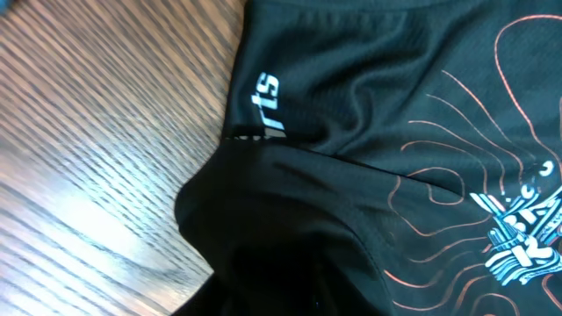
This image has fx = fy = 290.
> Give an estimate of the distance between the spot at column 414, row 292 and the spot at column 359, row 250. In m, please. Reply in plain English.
Between the spot at column 414, row 292 and the spot at column 359, row 250, the distance is 0.055 metres.
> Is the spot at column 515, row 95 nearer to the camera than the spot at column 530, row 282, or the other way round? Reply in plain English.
Comparing the spot at column 530, row 282 with the spot at column 515, row 95, the nearer to the camera is the spot at column 515, row 95.
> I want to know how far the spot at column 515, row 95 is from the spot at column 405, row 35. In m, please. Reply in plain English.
A straight line from the spot at column 515, row 95 to the spot at column 405, row 35 would be 0.058 metres long.
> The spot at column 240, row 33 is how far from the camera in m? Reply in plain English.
From where the picture was taken, the spot at column 240, row 33 is about 0.104 metres away.
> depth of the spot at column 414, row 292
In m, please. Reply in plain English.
From the viewpoint of this photo, the spot at column 414, row 292 is 0.148 metres away.
